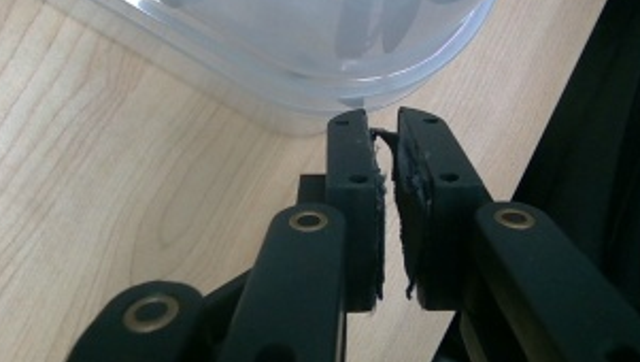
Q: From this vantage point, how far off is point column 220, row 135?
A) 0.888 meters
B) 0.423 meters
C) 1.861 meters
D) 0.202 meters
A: D) 0.202 meters
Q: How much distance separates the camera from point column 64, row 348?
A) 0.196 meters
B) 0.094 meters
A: A) 0.196 meters
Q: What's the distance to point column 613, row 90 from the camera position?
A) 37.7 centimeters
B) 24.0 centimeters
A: B) 24.0 centimeters
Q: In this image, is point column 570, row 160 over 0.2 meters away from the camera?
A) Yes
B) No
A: A) Yes
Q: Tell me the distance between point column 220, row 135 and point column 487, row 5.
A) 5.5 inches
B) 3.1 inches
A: A) 5.5 inches
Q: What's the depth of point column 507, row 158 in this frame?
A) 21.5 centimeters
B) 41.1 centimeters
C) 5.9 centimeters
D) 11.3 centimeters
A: A) 21.5 centimeters
